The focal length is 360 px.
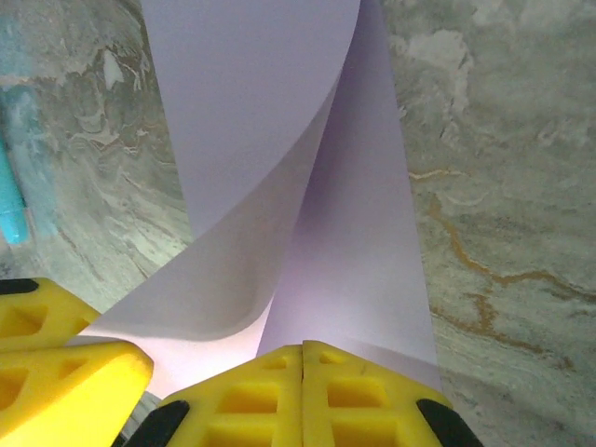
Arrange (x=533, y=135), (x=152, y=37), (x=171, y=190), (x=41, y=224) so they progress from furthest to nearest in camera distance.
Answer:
(x=41, y=224)
(x=171, y=190)
(x=152, y=37)
(x=533, y=135)

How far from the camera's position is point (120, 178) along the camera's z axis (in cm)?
20.5

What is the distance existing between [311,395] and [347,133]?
0.064 m

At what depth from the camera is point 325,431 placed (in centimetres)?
5.5

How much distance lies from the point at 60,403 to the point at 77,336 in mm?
16

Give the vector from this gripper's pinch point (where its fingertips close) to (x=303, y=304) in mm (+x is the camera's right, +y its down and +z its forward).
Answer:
(0, -8, 32)

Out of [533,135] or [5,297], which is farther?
[5,297]

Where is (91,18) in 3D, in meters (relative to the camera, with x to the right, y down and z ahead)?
(-0.104, -0.103, 0.180)

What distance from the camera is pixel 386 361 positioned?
0.106 m

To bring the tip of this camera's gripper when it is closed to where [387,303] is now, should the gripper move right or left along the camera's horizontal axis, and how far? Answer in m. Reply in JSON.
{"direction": "right", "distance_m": 0.024}

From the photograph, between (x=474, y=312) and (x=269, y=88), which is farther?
(x=269, y=88)

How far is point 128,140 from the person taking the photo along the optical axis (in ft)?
0.608

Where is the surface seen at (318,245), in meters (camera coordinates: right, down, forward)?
(0.006, 0.007, 0.113)

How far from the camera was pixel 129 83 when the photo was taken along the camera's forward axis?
0.558 feet

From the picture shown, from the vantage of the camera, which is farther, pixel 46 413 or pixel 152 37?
pixel 152 37

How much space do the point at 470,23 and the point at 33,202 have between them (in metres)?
0.434

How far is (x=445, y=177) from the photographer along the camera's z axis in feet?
0.267

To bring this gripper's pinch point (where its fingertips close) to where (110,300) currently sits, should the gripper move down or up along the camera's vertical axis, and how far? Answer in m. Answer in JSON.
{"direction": "down", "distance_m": 0.023}

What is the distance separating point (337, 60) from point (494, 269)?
6.3cm

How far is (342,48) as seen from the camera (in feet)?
0.297

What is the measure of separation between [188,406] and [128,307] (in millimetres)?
44

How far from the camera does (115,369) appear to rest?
0.090 meters

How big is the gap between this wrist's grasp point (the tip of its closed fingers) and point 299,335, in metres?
0.037

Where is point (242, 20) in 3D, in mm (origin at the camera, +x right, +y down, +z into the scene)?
(-17, -63, 111)

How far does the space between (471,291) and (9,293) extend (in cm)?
12.2

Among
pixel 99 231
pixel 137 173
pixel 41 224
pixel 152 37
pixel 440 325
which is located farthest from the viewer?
pixel 41 224

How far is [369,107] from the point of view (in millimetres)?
90
